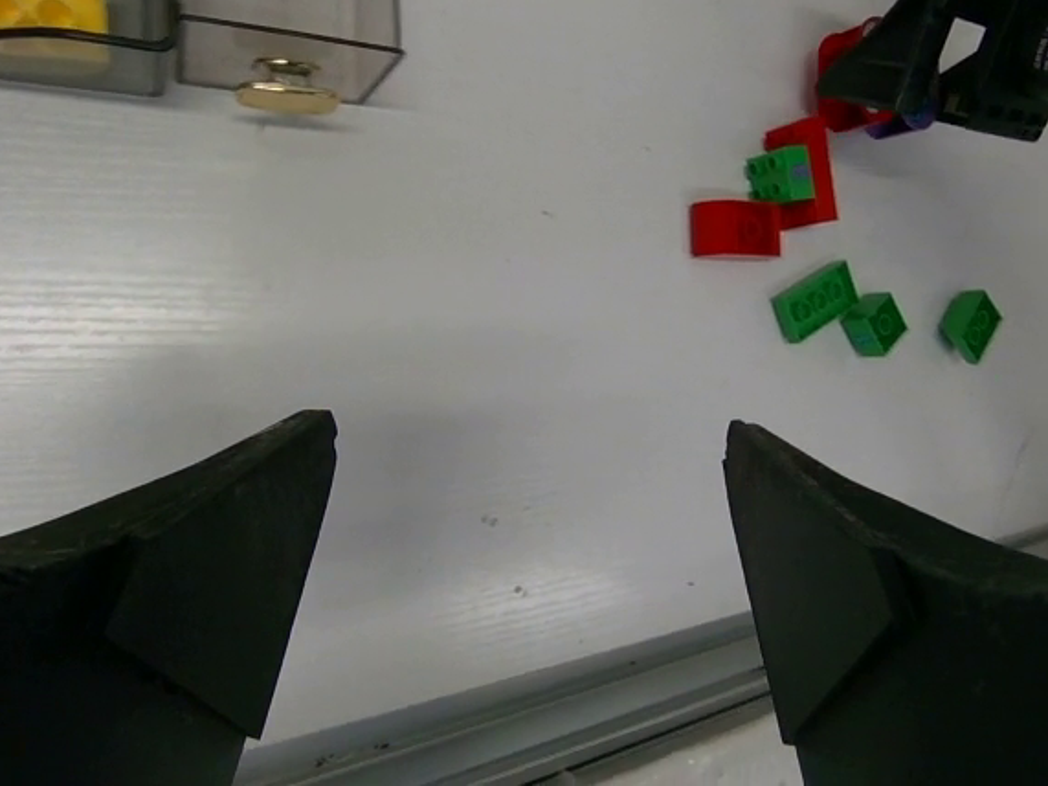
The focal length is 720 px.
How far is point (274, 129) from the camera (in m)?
0.32
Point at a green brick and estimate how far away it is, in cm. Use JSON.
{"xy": [821, 298], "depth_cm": 46.4}
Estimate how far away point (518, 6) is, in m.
0.37
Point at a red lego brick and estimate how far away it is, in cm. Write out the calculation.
Pixel: (727, 226)
Edge pixels: (735, 199), (735, 258)
Apparent size = 258 - 199 = 59 px
Real size ≈ 3.3 cm
Distance = focal length × real size / apparent size = 720 × 3.3 / 59 = 40.3 cm
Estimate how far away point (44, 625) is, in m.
0.07
